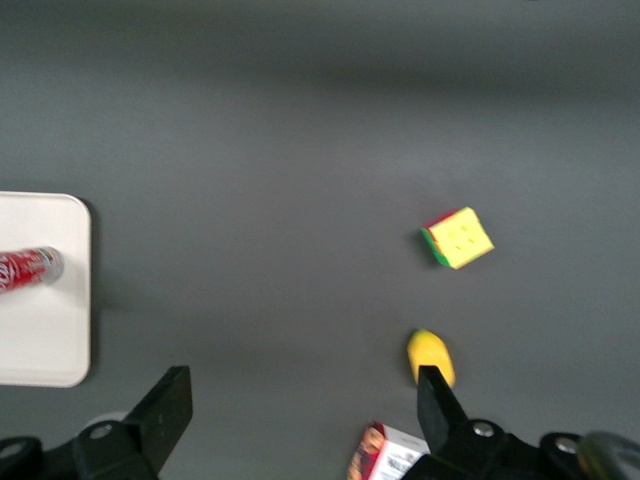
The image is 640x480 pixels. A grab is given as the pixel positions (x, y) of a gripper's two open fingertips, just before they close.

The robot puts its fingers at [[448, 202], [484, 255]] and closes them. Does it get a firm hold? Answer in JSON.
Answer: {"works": true}

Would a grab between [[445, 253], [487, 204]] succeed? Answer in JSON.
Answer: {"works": false, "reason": "finger_hits_object"}

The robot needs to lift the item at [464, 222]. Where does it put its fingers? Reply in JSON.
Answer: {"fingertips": [[436, 209], [468, 266]]}

